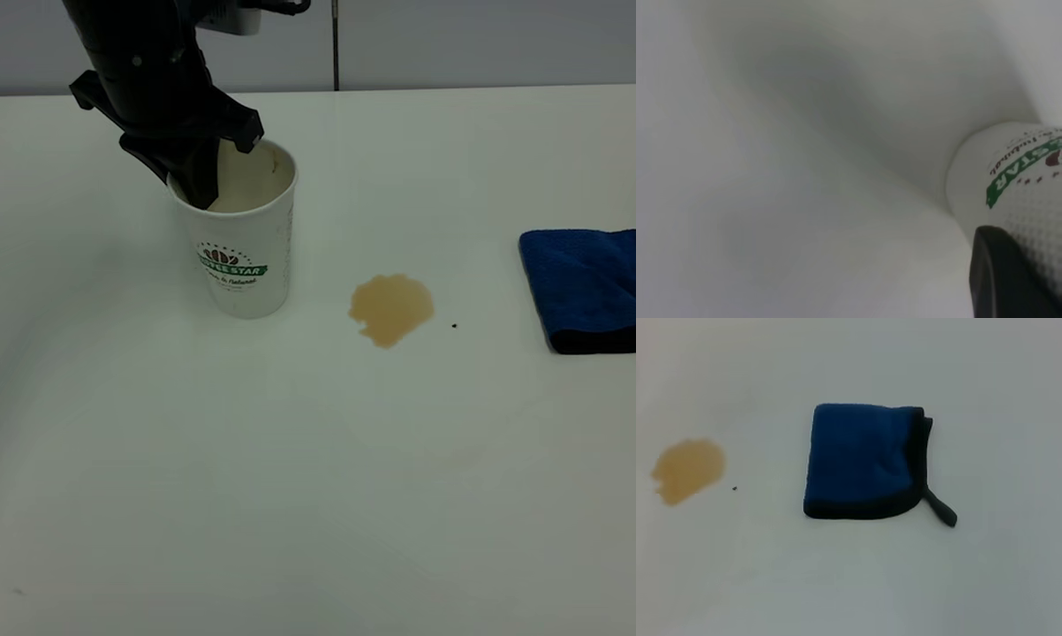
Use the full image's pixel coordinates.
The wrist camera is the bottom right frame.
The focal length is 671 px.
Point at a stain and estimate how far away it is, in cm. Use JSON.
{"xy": [690, 470], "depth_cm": 60.8}
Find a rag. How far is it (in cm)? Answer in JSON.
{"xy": [862, 459], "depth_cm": 59.7}
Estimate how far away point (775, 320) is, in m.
0.708
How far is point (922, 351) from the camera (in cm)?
67.4
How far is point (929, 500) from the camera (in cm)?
57.7
